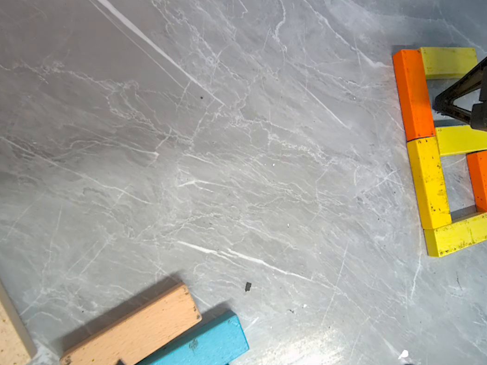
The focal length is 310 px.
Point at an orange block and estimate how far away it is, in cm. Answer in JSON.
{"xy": [406, 59], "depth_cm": 33.0}
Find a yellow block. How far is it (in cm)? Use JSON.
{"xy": [428, 175], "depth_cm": 33.0}
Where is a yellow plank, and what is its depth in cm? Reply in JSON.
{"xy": [462, 140], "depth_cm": 35.4}
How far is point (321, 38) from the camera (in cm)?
30.9
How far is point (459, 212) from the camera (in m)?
0.36
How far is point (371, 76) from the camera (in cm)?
33.0
